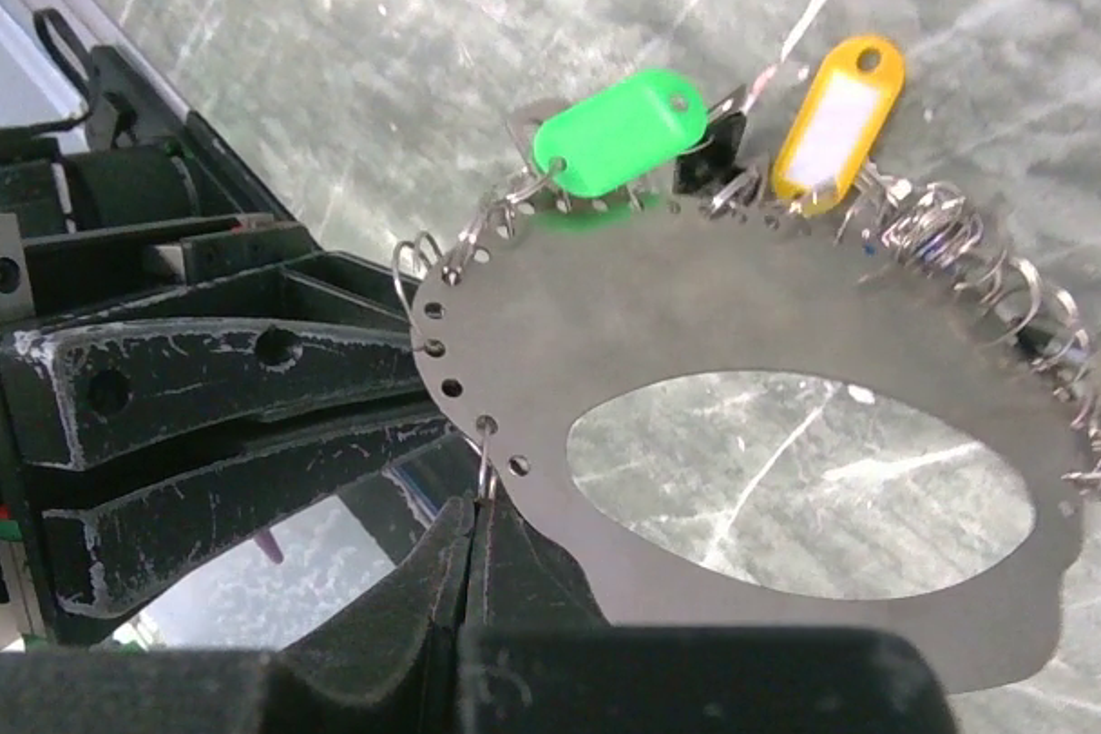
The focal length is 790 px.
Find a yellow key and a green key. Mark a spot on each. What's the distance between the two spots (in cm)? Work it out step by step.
Yellow key: at (859, 77), depth ≈ 20.3 cm
Green key: at (636, 125), depth ≈ 17.4 cm
Gap in the image plane ≈ 6.7 cm
Depth gap = 20.3 - 17.4 = 2.9 cm
Total distance = √(gap in the image plane² + depth gap²) = √(6.7² + 2.9²) = 7.3 cm
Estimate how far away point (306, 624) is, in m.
0.529
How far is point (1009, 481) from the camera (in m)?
0.226
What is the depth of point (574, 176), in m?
0.174
